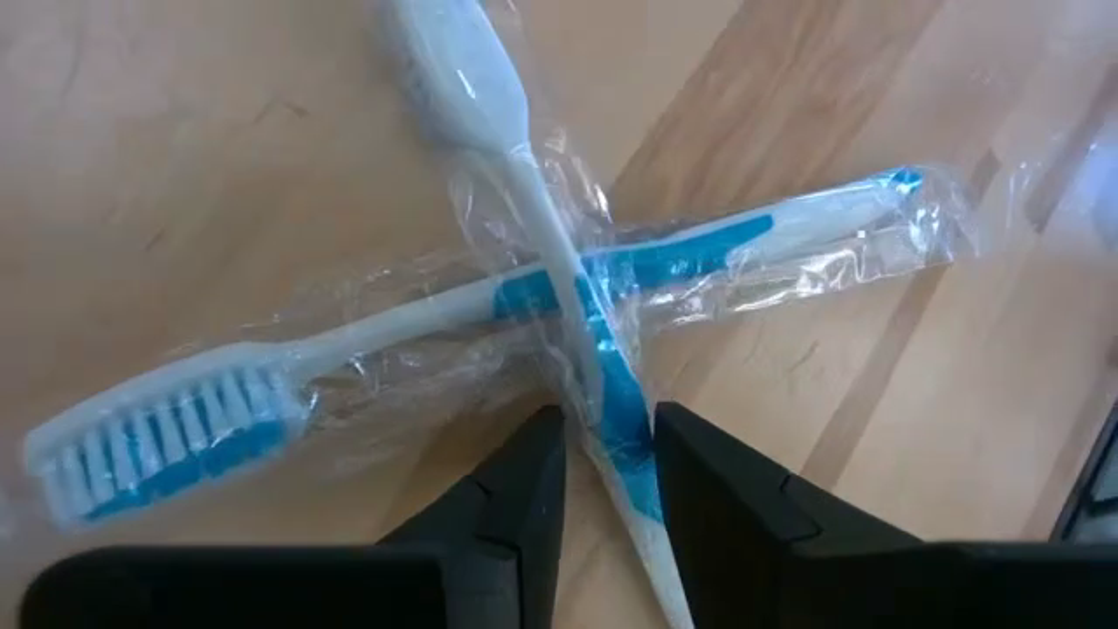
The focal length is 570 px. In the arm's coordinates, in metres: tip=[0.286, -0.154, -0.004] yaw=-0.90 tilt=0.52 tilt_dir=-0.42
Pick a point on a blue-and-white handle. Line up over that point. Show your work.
Blue-and-white handle: at (612, 393)
Where the gripper would land: (614, 418)
Offset right in the picture ≈ -0.003 m
Offset up in the picture ≈ 0.006 m
Picture right, in the arm's axes = (cos(yaw), sin(yaw)) = (cos(-0.90), sin(-0.90)) = (0.622, -0.783)
Picture up, in the arm's axes = (-sin(yaw), cos(yaw)) = (0.783, 0.622)
Move = offset right × picture right + offset up × picture up = -0.003 × (0.622, -0.783) + 0.006 × (0.783, 0.622) = (0.003, 0.006) m
Goal = tip + move = (0.286, -0.154) + (0.003, 0.006) = (0.289, -0.148) m
Distance to move = √(0.003² + 0.006²) = 0.007 m
Already lined up (within 0.02 m)? 0.007 < 0.02, so yes
